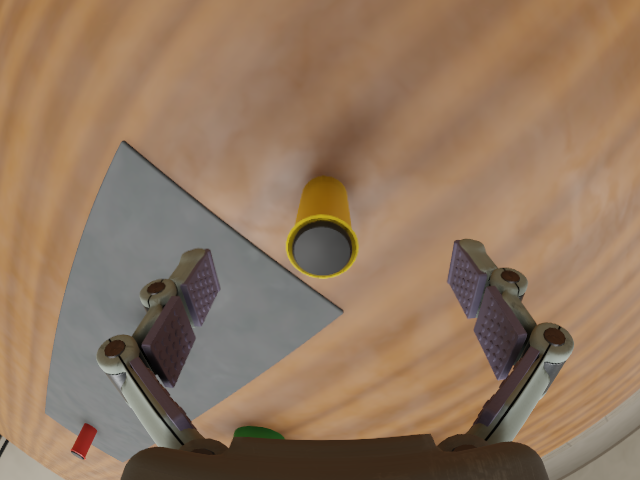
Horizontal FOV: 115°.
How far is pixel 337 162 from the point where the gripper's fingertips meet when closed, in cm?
7.2

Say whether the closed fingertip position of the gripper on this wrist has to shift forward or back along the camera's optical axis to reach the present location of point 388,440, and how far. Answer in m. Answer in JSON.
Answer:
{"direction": "back", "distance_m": 0.090}

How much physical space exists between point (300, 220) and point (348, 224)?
0.02 metres

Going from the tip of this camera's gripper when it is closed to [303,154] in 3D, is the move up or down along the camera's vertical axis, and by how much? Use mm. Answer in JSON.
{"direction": "up", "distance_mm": 61}

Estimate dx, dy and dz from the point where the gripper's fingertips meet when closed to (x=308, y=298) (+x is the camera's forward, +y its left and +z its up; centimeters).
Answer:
(8.8, 1.4, -3.1)

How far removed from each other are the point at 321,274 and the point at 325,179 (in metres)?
0.06

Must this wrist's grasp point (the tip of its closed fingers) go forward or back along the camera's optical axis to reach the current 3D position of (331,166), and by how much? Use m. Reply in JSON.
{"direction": "forward", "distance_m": 0.045}

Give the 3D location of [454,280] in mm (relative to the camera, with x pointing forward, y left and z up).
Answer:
(130, -59, -18)

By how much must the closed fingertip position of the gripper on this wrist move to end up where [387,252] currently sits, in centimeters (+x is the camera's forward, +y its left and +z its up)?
(7.2, -4.0, 0.3)

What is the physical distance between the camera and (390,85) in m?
0.16

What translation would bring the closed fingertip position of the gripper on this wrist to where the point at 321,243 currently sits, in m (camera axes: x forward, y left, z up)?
(-0.006, 0.005, 0.010)

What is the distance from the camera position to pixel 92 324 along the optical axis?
10.18 inches

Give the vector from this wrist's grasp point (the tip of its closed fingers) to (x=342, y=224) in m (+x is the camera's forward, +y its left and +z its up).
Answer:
(-0.006, -0.004, 0.017)

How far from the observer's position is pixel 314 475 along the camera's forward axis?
40 mm

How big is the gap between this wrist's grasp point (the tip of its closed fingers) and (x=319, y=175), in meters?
0.07

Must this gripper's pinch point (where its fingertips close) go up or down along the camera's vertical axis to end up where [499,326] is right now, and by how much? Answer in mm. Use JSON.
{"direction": "down", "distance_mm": 17}

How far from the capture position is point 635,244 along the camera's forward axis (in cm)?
20.1

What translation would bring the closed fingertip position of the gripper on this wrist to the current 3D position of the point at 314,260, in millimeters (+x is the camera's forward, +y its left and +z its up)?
(-2, 8, 2)

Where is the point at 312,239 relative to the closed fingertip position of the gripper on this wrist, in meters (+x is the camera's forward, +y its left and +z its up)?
(-0.006, 0.009, 0.011)
